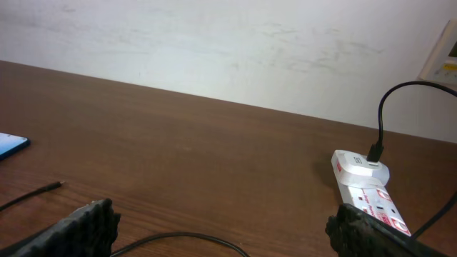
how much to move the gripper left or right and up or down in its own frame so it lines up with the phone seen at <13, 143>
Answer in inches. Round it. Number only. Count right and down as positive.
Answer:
[-14, 4]
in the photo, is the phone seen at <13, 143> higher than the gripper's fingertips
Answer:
yes
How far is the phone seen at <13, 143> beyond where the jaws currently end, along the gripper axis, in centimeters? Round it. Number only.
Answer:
25
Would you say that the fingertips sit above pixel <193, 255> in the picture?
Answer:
yes
